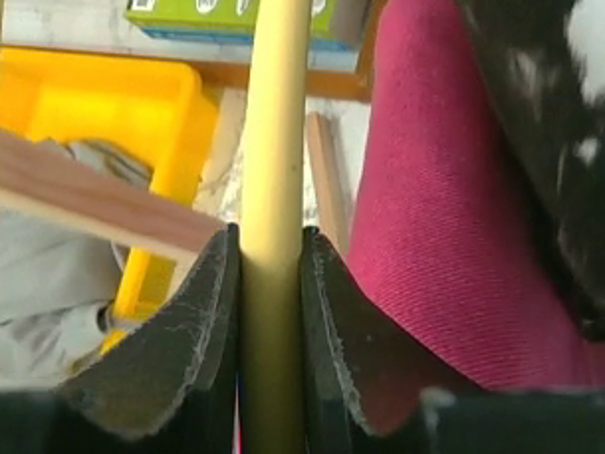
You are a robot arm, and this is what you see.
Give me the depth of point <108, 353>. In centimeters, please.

~9.1 cm

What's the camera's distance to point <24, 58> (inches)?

~27.4 in

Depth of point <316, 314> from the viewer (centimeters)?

~10.5 cm

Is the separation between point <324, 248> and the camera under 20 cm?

yes

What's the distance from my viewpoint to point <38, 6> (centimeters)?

~77.8 cm

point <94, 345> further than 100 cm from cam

no

